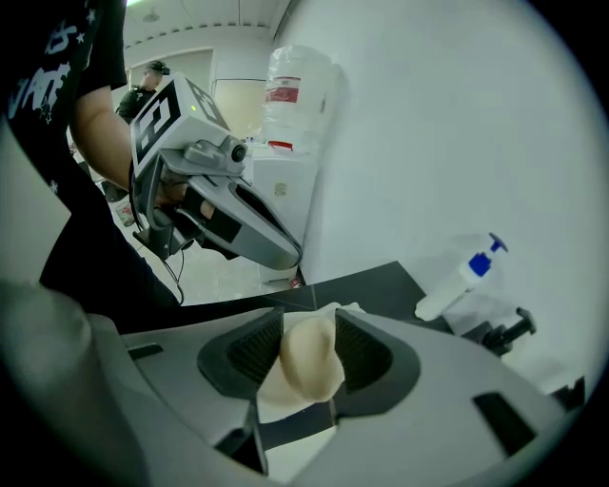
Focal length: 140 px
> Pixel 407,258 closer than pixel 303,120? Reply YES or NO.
YES
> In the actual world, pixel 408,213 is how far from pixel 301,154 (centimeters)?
Roughly 51.6 cm.
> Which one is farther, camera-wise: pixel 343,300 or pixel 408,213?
That's pixel 408,213.
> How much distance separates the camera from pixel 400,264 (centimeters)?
The depth is 28.8 cm.
